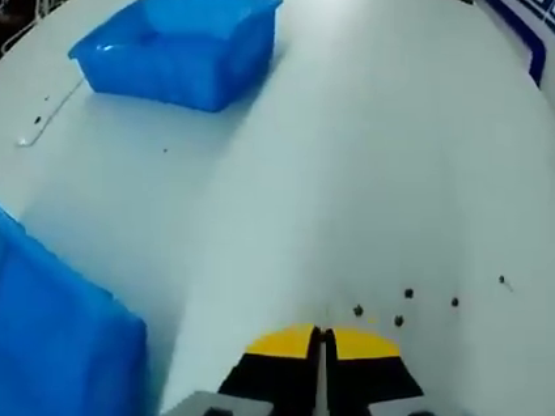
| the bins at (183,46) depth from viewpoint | 5.6in |
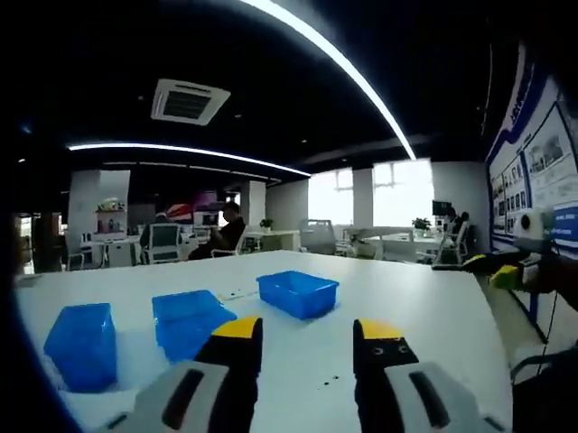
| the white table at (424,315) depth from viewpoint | 12.1in |
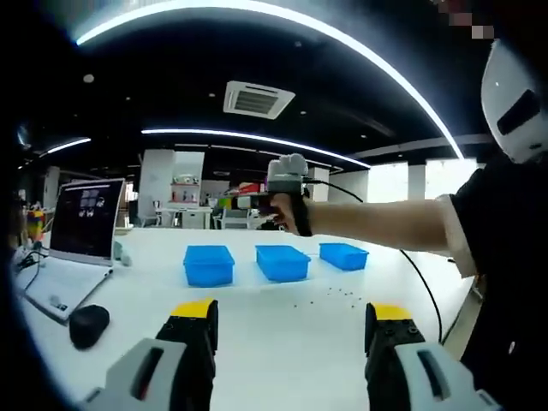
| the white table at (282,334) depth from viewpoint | 9.2in |
